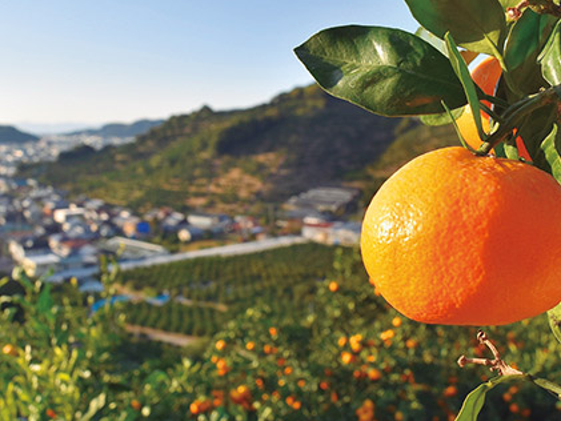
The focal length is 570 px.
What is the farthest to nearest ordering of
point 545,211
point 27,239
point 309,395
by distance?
point 27,239 → point 309,395 → point 545,211

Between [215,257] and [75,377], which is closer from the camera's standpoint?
[75,377]

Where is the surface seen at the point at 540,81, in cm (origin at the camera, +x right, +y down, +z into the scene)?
(13, -7, 30)

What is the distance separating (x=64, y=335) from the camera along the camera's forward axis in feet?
4.17

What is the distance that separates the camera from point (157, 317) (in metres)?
17.8

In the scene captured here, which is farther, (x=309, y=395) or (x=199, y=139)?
(x=199, y=139)

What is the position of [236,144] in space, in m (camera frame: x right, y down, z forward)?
(-2.70, -4.04, 35.19)

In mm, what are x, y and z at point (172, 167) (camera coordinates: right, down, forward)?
(-7023, -2811, 37245)

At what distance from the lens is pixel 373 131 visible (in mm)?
32346

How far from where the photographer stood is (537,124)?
295mm

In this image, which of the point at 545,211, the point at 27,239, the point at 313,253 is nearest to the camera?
the point at 545,211

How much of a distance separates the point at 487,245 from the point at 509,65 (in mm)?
90

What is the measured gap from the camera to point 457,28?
28 centimetres

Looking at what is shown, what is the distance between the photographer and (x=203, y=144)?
3673 cm

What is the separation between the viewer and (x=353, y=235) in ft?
75.1

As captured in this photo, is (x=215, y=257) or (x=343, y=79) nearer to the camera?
(x=343, y=79)

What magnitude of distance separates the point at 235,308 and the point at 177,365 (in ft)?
53.1

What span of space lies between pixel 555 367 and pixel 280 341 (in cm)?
112

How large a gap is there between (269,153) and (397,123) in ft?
24.9

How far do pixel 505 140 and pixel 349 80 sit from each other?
0.09m

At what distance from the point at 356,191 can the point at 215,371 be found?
91.4ft

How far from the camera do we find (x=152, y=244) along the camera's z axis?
94.4 feet

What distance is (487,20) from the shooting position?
0.28m
